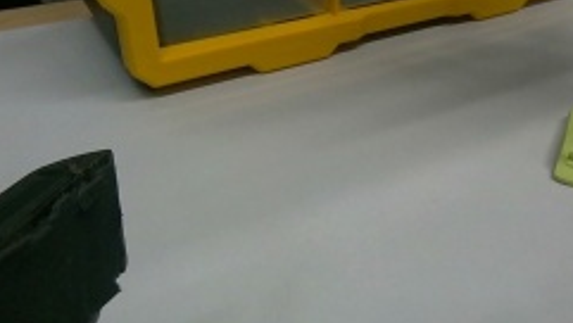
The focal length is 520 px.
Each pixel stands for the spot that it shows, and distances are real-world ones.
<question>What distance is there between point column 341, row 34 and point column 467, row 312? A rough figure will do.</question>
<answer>It's about 212 millimeters.</answer>
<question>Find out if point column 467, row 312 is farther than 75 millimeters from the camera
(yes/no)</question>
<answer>yes</answer>
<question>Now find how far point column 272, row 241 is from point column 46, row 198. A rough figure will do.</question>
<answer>Estimated: 148 millimeters.</answer>
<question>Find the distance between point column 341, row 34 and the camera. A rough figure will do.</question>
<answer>342 millimeters.</answer>
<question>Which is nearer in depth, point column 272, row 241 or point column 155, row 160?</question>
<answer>Point column 272, row 241 is the nearer one.</answer>
